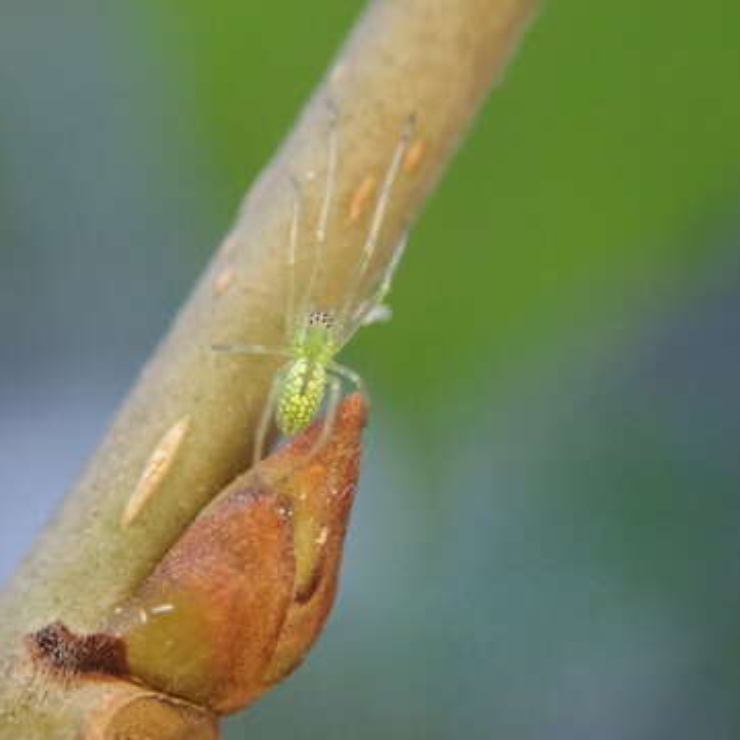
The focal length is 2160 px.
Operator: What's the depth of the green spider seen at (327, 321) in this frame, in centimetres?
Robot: The green spider seen at (327, 321) appears at a camera distance of 6.4 centimetres.
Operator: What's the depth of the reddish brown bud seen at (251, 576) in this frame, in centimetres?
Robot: The reddish brown bud seen at (251, 576) appears at a camera distance of 5.2 centimetres.
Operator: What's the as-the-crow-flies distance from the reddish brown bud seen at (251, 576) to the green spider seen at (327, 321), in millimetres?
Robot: The direct distance between the reddish brown bud seen at (251, 576) and the green spider seen at (327, 321) works out to 14 millimetres.
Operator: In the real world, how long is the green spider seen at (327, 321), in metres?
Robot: Measured end to end, the green spider seen at (327, 321) is approximately 0.011 metres.
